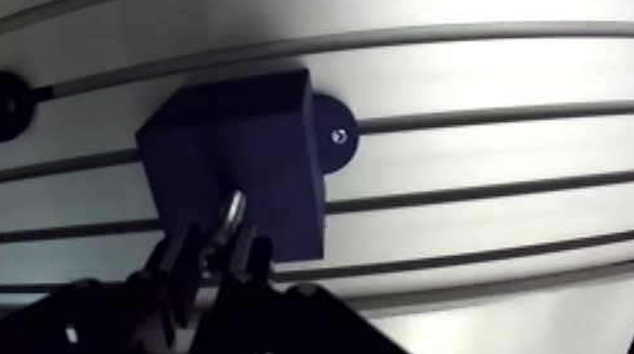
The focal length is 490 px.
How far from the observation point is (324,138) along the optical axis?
0.26 metres

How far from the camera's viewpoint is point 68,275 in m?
0.33

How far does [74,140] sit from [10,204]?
8.3 cm

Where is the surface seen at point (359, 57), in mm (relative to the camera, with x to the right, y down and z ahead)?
(23, -64, 258)

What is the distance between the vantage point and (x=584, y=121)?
270 mm

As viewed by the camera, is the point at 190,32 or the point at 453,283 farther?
the point at 453,283

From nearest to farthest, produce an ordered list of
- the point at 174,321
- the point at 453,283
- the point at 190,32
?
the point at 174,321 < the point at 190,32 < the point at 453,283

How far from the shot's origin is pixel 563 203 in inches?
11.65

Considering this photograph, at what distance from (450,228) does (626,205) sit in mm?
135

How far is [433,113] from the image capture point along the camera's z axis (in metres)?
0.28

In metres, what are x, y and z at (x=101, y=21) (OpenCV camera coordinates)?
(-0.121, -0.090, 0.248)

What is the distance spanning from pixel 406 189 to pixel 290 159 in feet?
0.35

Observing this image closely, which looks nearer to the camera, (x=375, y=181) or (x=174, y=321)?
(x=174, y=321)

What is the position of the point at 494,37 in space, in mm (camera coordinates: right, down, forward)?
(99, -79, 253)

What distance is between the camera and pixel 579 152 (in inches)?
10.99

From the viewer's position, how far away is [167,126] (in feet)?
0.68

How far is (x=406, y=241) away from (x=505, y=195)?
71mm

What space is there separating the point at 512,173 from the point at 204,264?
7.91 inches

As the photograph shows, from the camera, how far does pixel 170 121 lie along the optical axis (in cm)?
21.2

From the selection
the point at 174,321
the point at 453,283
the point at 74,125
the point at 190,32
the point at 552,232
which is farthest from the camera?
the point at 453,283

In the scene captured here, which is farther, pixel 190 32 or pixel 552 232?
pixel 552 232

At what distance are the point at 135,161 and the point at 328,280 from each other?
0.489 ft

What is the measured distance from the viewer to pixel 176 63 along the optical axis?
26.7 centimetres
